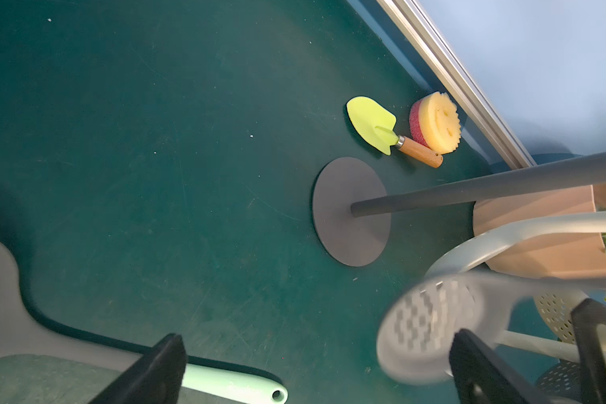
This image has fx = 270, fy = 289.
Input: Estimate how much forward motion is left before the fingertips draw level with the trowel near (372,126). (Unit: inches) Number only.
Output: 13.1
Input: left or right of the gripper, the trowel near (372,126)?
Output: right
